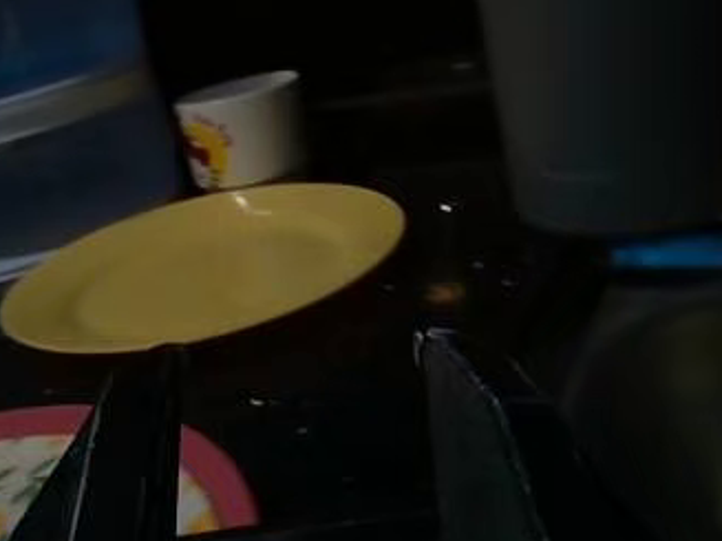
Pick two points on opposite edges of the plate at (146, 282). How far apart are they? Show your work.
Real span ≈ 21.3 cm
Endpoints: (0, 322), (403, 214)
Span in the image = √((403 - 0)² + (322 - 214)²) = 417 px
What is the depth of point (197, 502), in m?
0.260
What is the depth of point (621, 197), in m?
0.405
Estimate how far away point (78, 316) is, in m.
0.472
